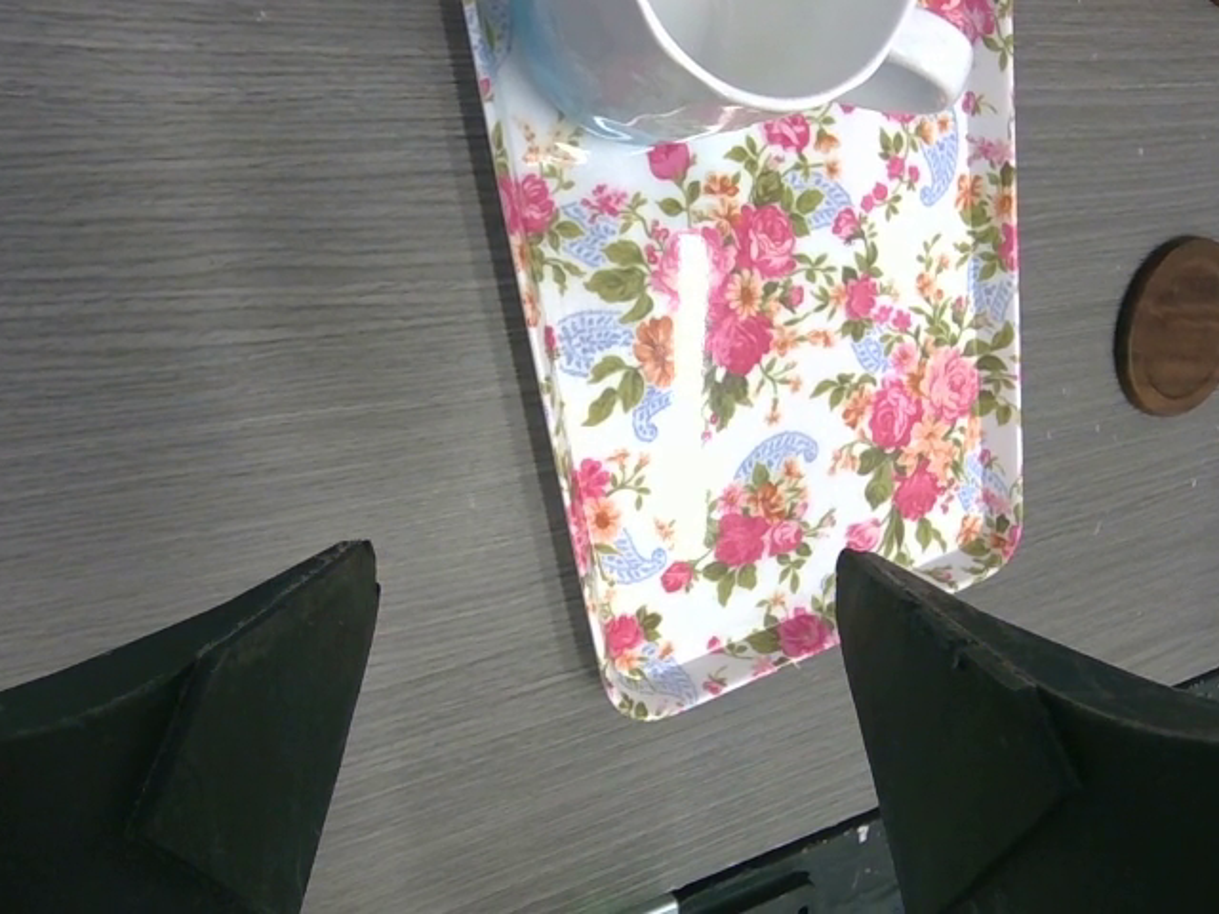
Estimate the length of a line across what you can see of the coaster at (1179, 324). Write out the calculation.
Real span ~ 8.9 cm
Edges: (1158, 413), (1202, 238)
Apparent span = sqrt((1202 - 1158)**2 + (413 - 238)**2) = 180 px
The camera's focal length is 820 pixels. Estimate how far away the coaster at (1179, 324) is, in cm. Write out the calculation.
Depth = focal length * real span / apparent span = 820 * 8.9 / 180 = 40.5 cm
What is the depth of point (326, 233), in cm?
24.8
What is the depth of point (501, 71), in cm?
25.6
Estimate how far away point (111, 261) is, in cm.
22.7
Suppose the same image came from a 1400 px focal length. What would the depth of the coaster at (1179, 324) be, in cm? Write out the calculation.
Depth = focal length * real span / apparent span = 1400 * 8.9 / 180 = 69.2 cm
